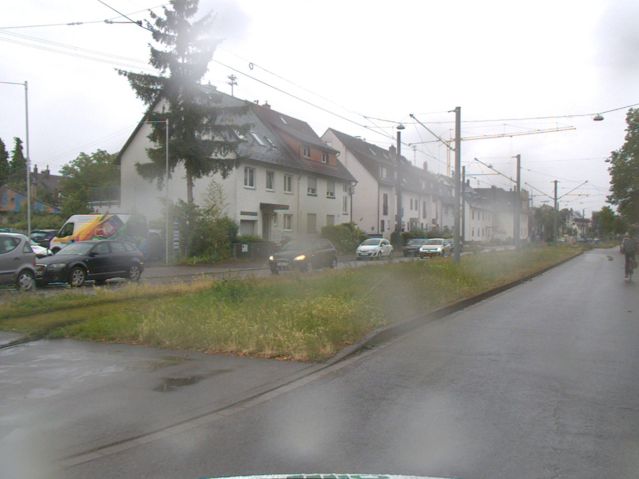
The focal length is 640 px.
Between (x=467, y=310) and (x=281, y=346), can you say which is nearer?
(x=281, y=346)

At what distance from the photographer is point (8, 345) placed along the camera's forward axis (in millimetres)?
8561

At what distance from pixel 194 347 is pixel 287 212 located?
4085 cm

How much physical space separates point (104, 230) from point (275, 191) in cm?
1762

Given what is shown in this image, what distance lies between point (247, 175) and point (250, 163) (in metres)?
0.88

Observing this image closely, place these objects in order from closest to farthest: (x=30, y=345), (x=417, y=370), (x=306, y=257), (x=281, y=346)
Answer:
(x=417, y=370)
(x=281, y=346)
(x=30, y=345)
(x=306, y=257)

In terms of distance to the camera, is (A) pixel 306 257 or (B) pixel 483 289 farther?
(A) pixel 306 257

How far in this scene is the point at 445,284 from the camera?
1514 cm

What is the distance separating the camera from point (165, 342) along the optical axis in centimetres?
858

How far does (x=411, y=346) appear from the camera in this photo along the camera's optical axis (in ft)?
28.7

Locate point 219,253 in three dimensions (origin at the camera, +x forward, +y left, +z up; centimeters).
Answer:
(3527, 550, -74)

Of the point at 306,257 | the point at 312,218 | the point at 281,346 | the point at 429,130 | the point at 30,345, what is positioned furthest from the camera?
the point at 312,218

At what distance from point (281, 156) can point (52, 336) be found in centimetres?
4035

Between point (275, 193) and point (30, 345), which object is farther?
point (275, 193)

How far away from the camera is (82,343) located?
9135 mm

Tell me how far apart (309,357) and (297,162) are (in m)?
43.1

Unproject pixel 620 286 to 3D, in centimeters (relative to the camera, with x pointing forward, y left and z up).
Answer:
(2161, -995, -148)

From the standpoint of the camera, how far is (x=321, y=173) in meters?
54.5

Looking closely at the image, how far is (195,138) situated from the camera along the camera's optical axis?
3522cm

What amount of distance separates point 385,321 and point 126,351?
3879 mm

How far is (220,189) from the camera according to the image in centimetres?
4292

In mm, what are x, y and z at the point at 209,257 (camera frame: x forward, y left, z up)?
(34473, 5920, -910)

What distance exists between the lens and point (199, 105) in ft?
122
